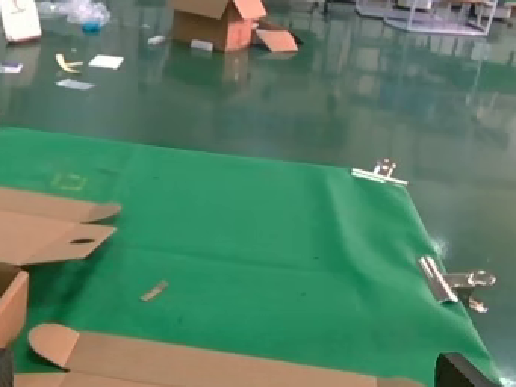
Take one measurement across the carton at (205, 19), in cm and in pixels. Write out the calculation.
Physical span ≈ 64.3 cm
Opposite edges: (172, 15), (252, 25)
Span in pixels = √((252 - 172)² + (25 - 15)²) = 81 px
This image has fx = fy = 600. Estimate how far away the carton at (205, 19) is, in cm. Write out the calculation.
Depth = focal length × physical span / span in pixels = 600 × 64.3 / 81 = 476.3 cm
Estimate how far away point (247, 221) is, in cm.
70.2
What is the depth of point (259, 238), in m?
0.666
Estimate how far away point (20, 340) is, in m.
0.476
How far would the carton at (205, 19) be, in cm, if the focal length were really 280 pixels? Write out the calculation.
Depth = focal length × physical span / span in pixels = 280 × 64.3 / 81 = 222.3 cm
